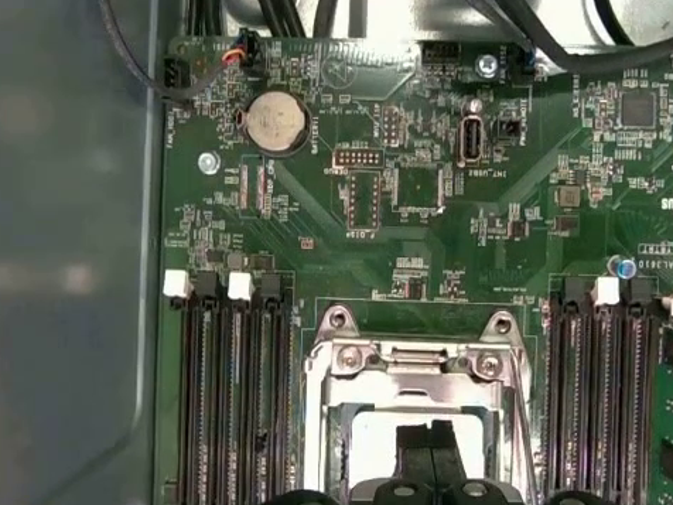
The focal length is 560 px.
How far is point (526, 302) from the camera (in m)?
0.190
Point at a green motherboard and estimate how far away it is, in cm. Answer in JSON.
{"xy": [649, 215], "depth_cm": 19.0}
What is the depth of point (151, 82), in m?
0.169
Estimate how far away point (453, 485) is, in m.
0.111
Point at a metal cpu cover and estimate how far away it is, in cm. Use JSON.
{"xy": [371, 388], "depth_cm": 18.5}
